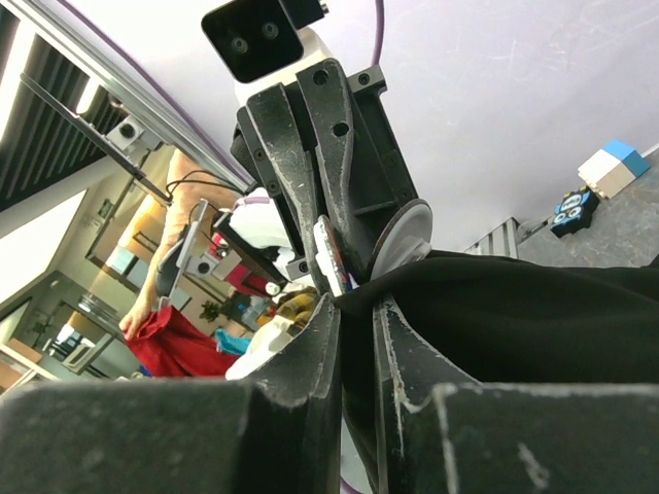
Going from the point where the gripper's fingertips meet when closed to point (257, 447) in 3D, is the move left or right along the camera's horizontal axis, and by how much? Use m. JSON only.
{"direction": "left", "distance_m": 0.016}

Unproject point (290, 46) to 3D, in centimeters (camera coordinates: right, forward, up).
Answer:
(-2.0, 23.5, 10.5)

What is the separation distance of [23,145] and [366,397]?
4.59 m

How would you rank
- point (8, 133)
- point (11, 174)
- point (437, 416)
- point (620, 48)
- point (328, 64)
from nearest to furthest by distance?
point (437, 416) < point (328, 64) < point (620, 48) < point (8, 133) < point (11, 174)

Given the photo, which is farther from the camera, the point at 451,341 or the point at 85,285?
the point at 85,285

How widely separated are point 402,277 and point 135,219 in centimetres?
543.4

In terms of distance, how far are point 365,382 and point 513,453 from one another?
0.10 m

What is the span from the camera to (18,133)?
3.67 m

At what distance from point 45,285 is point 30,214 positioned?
2.943 ft

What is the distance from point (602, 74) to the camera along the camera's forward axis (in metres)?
0.57

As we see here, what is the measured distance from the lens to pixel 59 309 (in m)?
4.79

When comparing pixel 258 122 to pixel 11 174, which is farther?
pixel 11 174

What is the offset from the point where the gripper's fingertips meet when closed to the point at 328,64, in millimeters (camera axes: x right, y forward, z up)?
(-10, 62, 104)

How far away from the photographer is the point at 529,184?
67.9cm

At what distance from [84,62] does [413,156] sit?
1.783 ft

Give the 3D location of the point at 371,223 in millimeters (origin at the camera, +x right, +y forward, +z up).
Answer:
(19, 199, 10)

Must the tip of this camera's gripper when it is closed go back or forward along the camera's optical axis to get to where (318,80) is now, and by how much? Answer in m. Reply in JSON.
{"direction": "forward", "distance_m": 0.067}

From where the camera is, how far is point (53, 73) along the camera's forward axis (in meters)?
3.31

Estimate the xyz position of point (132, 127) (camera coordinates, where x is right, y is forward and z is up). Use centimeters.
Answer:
(-33.3, 78.2, 20.4)

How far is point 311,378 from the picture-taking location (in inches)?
3.06

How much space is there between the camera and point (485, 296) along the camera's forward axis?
0.15m

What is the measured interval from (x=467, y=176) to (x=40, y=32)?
0.70 m

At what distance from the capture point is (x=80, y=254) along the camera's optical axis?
194.56 inches

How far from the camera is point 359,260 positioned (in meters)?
0.15

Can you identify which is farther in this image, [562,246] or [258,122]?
[562,246]

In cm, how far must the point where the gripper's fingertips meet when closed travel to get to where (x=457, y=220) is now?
63.8

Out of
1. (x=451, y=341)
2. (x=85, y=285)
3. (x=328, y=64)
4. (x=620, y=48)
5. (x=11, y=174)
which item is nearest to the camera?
(x=451, y=341)
